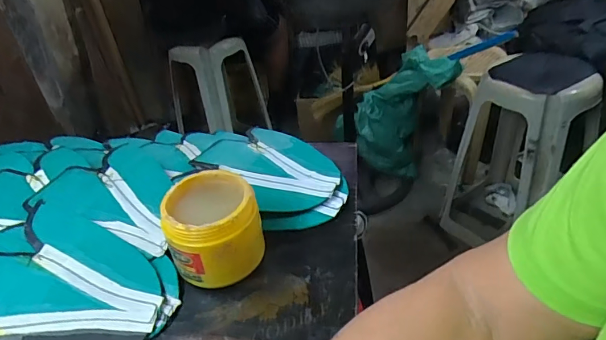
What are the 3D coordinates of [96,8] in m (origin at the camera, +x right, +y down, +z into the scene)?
(-1.057, -0.826, 2.228)

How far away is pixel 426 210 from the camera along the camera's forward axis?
156.1 cm

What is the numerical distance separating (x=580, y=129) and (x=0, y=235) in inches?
47.75

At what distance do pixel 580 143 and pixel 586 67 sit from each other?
0.631 ft

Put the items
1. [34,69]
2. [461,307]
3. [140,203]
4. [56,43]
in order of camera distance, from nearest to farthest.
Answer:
1. [461,307]
2. [140,203]
3. [34,69]
4. [56,43]

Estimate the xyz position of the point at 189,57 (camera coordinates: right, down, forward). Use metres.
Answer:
(-0.425, -0.421, 1.629)

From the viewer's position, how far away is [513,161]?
5.329ft

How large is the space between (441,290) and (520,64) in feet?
3.262

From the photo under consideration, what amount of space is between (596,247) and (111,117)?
232.7 centimetres

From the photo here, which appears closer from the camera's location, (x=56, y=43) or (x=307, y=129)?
(x=307, y=129)

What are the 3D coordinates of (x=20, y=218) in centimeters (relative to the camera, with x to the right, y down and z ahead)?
(-33.3, 5.8, 51.4)

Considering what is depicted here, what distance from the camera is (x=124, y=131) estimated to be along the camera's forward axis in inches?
88.98

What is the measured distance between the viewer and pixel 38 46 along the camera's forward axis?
1952mm

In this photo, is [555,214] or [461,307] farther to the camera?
[461,307]

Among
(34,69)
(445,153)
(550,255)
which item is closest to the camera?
(550,255)

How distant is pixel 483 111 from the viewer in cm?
118.6

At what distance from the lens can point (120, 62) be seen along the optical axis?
2.329 metres

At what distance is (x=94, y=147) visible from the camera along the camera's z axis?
2.121 feet

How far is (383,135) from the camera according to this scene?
1.552 m

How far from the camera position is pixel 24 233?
18.88 inches

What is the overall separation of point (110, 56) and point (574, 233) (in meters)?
2.452

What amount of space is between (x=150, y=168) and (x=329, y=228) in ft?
0.814

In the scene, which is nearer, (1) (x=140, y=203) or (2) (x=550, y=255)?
(2) (x=550, y=255)
